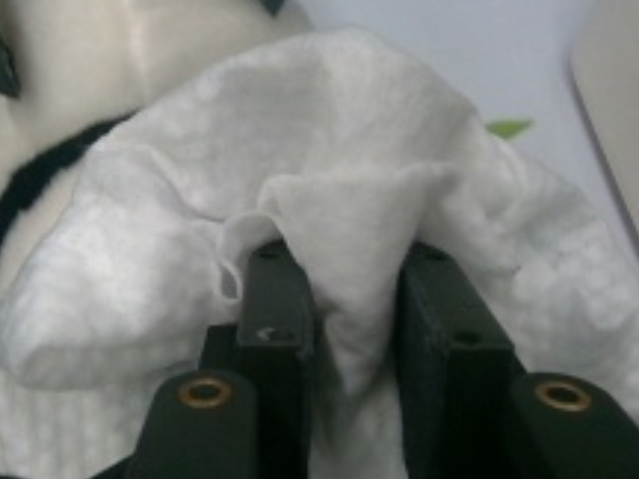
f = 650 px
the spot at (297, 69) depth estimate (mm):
98
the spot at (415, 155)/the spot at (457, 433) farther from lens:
spot at (415, 155)
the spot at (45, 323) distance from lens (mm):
87
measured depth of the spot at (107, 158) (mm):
101
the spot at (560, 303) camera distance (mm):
106
